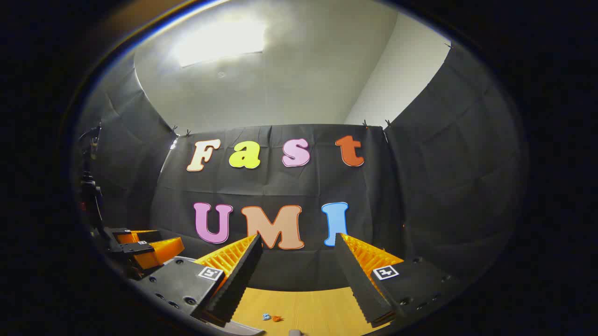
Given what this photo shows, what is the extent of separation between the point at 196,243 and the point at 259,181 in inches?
26.08

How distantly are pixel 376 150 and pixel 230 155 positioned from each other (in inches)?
43.11

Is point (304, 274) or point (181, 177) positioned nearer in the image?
point (304, 274)

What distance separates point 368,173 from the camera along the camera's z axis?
939 millimetres

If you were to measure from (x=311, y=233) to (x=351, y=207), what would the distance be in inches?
11.52

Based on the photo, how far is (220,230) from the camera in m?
0.826

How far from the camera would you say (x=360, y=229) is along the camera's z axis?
0.792 m

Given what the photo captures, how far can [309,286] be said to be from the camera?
0.662 metres

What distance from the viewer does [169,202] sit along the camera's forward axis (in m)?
0.914

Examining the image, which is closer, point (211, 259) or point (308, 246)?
point (211, 259)

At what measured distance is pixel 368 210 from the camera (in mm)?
839

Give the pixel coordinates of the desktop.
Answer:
[308,308]

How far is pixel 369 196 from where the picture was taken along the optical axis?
876mm

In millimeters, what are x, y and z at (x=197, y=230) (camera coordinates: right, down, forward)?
(-649, 363, 824)

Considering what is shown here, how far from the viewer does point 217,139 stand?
1.160 metres

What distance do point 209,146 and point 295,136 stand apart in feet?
2.390

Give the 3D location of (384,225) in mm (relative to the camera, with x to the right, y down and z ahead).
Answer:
(549, 299, 799)

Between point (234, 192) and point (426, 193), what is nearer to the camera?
point (426, 193)
